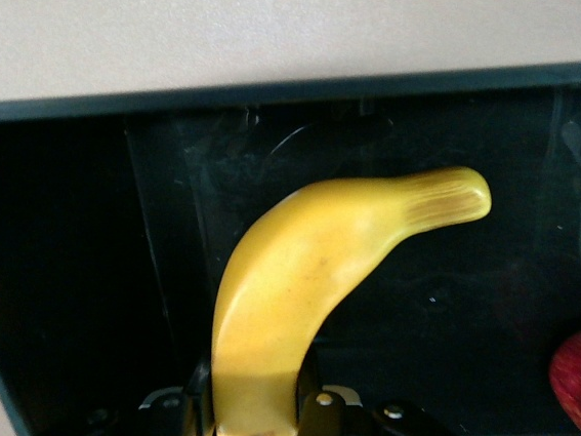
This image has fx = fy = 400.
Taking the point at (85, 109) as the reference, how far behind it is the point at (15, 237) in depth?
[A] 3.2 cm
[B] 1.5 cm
[A]
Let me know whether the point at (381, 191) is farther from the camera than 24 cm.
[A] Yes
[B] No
[B]
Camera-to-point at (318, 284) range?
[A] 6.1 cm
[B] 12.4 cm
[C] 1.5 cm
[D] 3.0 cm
[B]
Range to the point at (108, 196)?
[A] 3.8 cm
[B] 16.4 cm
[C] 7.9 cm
[B]
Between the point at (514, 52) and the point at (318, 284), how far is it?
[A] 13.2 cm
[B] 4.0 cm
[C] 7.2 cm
[A]
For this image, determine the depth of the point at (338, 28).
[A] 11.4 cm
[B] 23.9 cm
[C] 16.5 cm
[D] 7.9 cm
[C]
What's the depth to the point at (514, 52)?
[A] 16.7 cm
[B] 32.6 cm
[A]
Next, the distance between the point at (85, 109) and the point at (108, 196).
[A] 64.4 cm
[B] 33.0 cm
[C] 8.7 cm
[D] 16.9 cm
[C]
